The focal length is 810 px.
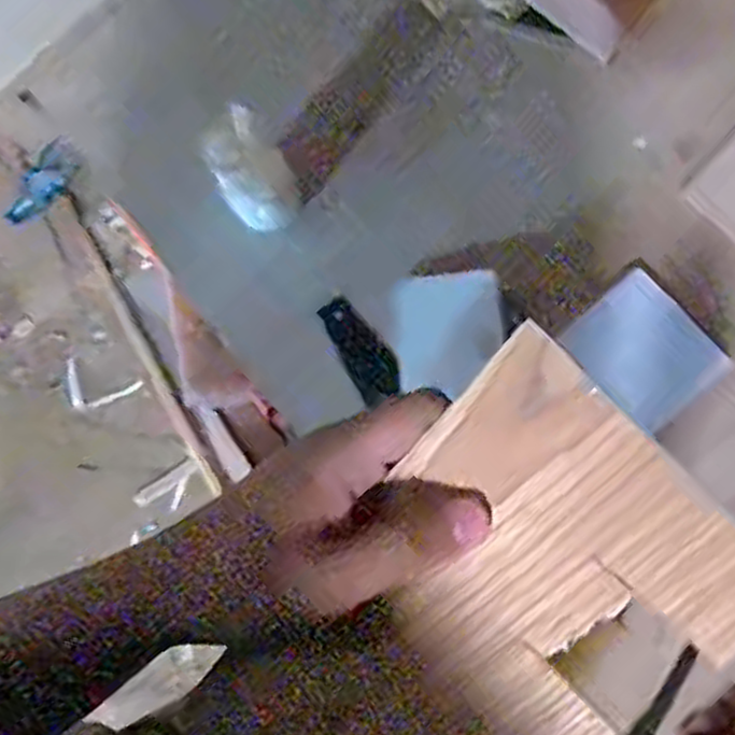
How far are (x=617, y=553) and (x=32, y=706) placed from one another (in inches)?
9.53

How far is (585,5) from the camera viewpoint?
2.711 feet

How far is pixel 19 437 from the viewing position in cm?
170.3

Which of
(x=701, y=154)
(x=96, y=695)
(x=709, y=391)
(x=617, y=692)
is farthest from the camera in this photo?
(x=701, y=154)

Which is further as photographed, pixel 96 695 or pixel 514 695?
pixel 96 695

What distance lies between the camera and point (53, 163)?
173.6 centimetres

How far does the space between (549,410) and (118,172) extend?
158.5 centimetres

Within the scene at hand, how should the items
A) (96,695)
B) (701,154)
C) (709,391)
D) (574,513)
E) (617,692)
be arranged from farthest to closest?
(701,154)
(709,391)
(617,692)
(96,695)
(574,513)

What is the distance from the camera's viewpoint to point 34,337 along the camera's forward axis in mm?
1712

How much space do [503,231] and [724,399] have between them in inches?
10.97

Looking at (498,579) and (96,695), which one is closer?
(498,579)

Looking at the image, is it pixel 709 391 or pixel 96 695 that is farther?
pixel 709 391

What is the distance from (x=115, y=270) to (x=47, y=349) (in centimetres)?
20.3

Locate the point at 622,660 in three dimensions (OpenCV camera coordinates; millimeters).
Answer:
(217, 248, 640)

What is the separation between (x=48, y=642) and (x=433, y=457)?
174 millimetres

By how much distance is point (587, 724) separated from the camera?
26.4 centimetres

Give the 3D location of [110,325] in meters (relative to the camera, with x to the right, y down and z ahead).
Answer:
(-0.501, -0.074, 1.736)

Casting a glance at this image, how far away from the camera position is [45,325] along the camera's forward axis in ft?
5.64

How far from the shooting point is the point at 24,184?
5.730 ft

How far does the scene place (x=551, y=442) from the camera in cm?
27.0

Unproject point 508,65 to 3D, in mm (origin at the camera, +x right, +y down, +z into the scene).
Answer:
(141, -289, 813)

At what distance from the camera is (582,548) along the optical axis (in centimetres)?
26.7

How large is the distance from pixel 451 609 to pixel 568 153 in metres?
0.63
